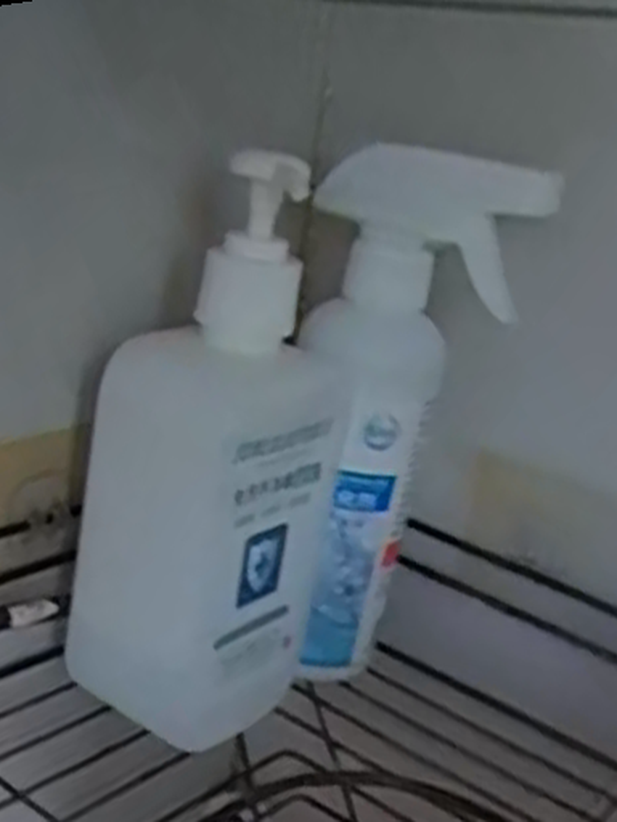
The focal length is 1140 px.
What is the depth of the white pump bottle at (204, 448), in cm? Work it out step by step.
Opposite edges: (273, 152), (157, 737)
Real size ≈ 20.6 cm
Size in pixels = √((273 − 157)² + (737 − 152)²) = 596 px
Distance = focal length × real size ÷ size in pixels = 1140 × 20.6 ÷ 596 = 39.4 cm
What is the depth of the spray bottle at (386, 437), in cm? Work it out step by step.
Opposite edges: (500, 161), (298, 672)
Real size ≈ 20.4 cm
Size in pixels = √((500 − 298)² + (672 − 161)²) = 549 px
Distance = focal length × real size ÷ size in pixels = 1140 × 20.4 ÷ 549 = 42.4 cm
